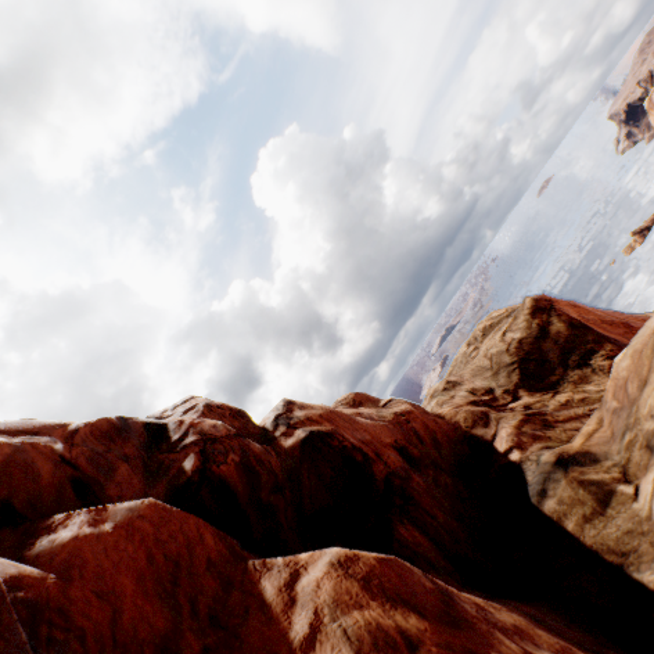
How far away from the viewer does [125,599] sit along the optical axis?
438 centimetres

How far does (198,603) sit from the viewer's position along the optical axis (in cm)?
496

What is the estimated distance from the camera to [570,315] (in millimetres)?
17542

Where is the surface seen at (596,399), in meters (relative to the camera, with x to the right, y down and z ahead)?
(8.28, 2.35, 13.92)

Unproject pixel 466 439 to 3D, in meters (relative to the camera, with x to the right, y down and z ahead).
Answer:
(4.55, 3.81, 14.52)

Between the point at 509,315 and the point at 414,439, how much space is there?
443 inches

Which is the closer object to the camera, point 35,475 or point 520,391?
point 35,475

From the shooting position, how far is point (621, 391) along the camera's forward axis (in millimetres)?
10031

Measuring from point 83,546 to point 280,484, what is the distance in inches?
210

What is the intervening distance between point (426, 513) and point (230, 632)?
634 cm

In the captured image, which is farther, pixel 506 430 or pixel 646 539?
pixel 506 430

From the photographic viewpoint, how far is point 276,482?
955cm

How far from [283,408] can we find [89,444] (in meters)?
5.88

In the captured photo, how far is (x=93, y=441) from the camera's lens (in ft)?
27.1

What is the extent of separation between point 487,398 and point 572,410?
3.85 m

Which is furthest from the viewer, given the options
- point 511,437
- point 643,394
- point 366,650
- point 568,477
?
point 511,437

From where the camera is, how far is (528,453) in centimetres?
1174

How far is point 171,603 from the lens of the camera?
474 centimetres

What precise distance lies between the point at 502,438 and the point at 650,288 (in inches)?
3263

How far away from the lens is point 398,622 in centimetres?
447

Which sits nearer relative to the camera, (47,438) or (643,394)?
(47,438)

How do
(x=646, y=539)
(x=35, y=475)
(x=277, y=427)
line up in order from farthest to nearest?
1. (x=277, y=427)
2. (x=646, y=539)
3. (x=35, y=475)

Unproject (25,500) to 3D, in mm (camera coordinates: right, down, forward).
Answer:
(-4479, 2605, 6159)
